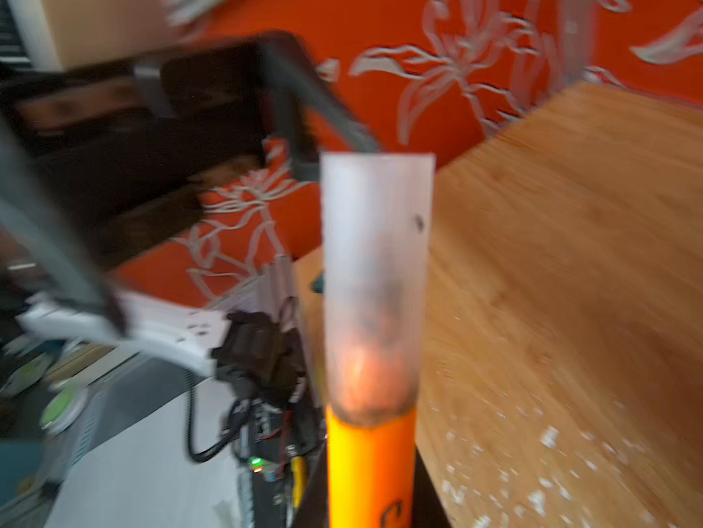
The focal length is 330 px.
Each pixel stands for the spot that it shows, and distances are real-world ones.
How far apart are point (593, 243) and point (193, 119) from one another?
485 mm

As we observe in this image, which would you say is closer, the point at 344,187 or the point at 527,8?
the point at 344,187

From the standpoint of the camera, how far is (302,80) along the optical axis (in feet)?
0.49

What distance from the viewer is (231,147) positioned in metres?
0.17

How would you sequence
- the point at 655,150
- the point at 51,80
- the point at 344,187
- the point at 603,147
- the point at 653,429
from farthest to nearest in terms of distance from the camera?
the point at 603,147
the point at 655,150
the point at 653,429
the point at 51,80
the point at 344,187

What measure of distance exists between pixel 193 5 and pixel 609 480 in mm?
725

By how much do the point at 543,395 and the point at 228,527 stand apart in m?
0.41

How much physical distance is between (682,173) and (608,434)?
1.198 feet

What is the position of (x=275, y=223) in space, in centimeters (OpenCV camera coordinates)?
(-15.8, -8.0, 70.1)

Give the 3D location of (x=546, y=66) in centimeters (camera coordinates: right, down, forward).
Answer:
(41.7, -39.5, 66.9)

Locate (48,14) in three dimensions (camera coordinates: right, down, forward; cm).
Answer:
(-10.9, -8.4, 12.3)

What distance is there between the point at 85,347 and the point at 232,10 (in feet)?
2.29

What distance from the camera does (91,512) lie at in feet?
1.77

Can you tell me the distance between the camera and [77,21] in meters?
0.13

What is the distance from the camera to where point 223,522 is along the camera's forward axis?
42.6cm

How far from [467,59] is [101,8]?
25.60 inches

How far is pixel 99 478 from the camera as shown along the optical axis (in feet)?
1.89

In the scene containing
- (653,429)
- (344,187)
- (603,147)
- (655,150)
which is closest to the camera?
(344,187)

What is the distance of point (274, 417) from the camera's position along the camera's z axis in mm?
474

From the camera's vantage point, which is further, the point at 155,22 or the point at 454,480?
the point at 454,480

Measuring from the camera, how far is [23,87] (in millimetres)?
121

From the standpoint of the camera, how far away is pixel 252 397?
406mm

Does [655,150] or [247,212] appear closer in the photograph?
[655,150]
